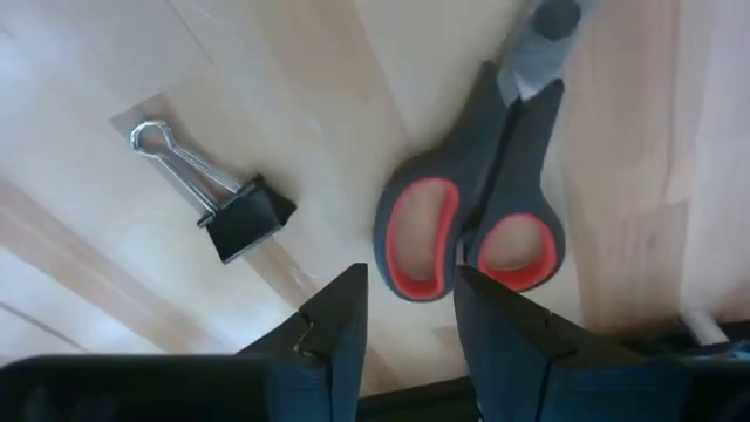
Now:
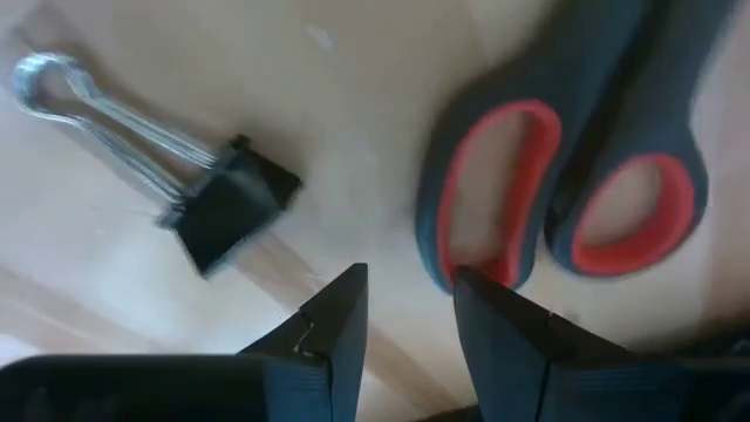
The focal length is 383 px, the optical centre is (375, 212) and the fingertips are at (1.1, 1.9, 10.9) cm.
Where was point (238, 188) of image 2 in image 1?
[252, 207]
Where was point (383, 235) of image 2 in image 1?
[348, 244]
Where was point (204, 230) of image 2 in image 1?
[226, 232]
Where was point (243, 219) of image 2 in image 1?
[253, 227]
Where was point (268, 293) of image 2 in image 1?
[265, 279]
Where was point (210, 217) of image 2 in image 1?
[231, 223]
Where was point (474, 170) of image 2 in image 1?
[409, 215]
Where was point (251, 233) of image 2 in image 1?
[258, 238]
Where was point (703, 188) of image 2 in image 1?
[561, 237]
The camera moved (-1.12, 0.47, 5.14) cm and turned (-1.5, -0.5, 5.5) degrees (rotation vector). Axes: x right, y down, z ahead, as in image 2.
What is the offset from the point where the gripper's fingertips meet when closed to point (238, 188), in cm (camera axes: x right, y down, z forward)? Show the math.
Same point in image 1: (252, 207)
Lens distortion: small
With the camera's turn undone = (252, 207) rotated by (1.5, 0.5, -5.5) degrees = (255, 209)
Disparity in y = 209 - 188 = 21 px
Pixels from centre = 209 - 212 = -3 px
Depth = (focal length * move down - pixels from centre * move ahead) / disparity = (383 * 0.47 - (-3) * 5.14) / 21 = (180.01 - (-15.42)) / 21 = 195.43 / 21 = 9.3 cm
Right of the camera = (x - centre x) * depth / focal length = (238 - 375) * 9.3 / 383 = -3.3 cm
Down from the camera = (y - centre y) * depth / focal length = (188 - 212) * 9.3 / 383 = -0.6 cm
From the fingertips = (right, down, depth) - fingertips = (-3.3, -0.6, 9.3) - (1.1, 1.9, 10.9) = (-4.4, -2.5, -1.6) cm
Between the fingers? no
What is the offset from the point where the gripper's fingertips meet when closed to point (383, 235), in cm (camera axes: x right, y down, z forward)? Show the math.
Same point in image 1: (348, 244)
Lens distortion: small
With the camera's turn undone = (348, 244) rotated by (1.5, 0.5, -5.5) degrees = (354, 236)
Disparity in x = 354 - 383 = -29 px
Pixels from centre = 354 - 375 = -21 px
Depth = (focal length * move right - pixels from centre * move ahead) / disparity = (383 * (-1.12) - (-21) * 5.14) / (-29) = (-428.96 - (-107.94)) / (-29) = -321.02 / (-29) = 11.1 cm
Right of the camera = (x - centre x) * depth / focal length = (383 - 375) * 11.1 / 383 = 0.2 cm
Down from the camera = (y - centre y) * depth / focal length = (235 - 212) * 11.1 / 383 = 0.7 cm
From the fingertips = (right, down, depth) - fingertips = (0.2, 0.7, 11.1) - (1.1, 1.9, 10.9) = (-0.9, -1.2, 0.2) cm
Between the fingers? maybe
